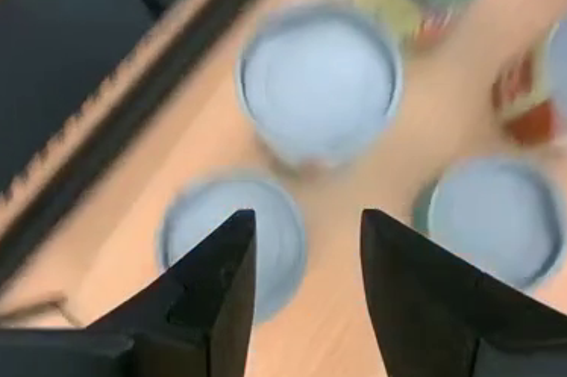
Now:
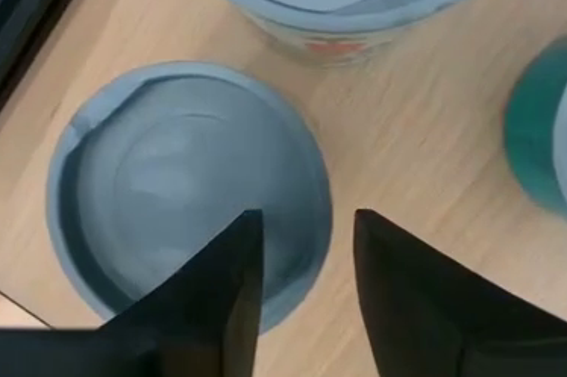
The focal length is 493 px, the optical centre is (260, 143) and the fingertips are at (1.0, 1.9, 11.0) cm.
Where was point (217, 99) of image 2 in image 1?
[251, 193]
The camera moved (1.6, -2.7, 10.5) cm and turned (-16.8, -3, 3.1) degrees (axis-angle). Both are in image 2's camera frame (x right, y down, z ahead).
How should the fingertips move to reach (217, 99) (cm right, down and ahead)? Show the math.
Match in image 1: (251, 193)
Lens distortion: small
Without the rotation = (251, 193) rotated by (16.8, 3, -3.1) degrees = (276, 47)
Parallax in x = 276 − 217 = 59 px
Pixels from centre = 276 − 260 = 16 px
Depth = (focal length × move right − pixels from centre × move ahead) ÷ parallax = (493 × 1.6 − 16 × 10.5) ÷ 59 = (788.8 − 168) ÷ 59 = 620.8 ÷ 59 = 10.5 cm
Right of the camera = (x − centre x) × depth ÷ focal length = (217 − 260) × 10.5 ÷ 493 = -0.9 cm
Down from the camera = (y − centre y) × depth ÷ focal length = (99 − 143) × 10.5 ÷ 493 = -0.9 cm
From the fingertips = (right, down, depth) − fingertips = (-0.9, -0.9, 10.5) − (1.0, 1.9, 11.0) = (-1.9, -2.8, -0.5) cm
Between the fingers? no
